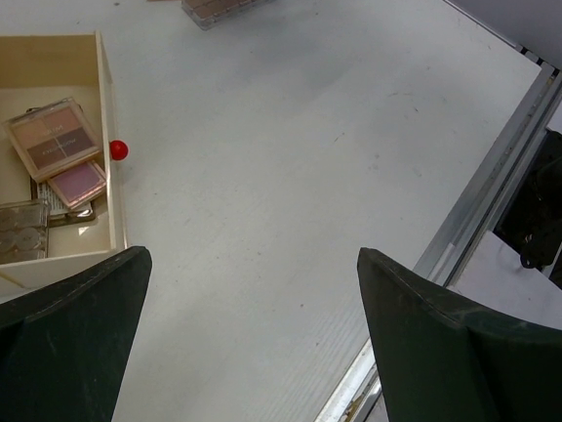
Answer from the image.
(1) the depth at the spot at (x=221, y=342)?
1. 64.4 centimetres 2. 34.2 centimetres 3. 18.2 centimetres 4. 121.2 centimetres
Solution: 2
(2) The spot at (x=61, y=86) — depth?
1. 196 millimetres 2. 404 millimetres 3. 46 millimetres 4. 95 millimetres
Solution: 2
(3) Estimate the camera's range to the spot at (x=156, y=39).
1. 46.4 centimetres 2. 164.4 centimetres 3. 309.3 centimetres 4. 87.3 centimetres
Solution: 1
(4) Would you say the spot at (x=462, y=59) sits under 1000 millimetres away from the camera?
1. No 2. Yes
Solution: 2
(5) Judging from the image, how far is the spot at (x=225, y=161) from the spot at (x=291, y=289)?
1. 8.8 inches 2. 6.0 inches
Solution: 2
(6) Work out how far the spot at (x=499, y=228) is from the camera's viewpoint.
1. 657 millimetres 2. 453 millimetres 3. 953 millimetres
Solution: 2
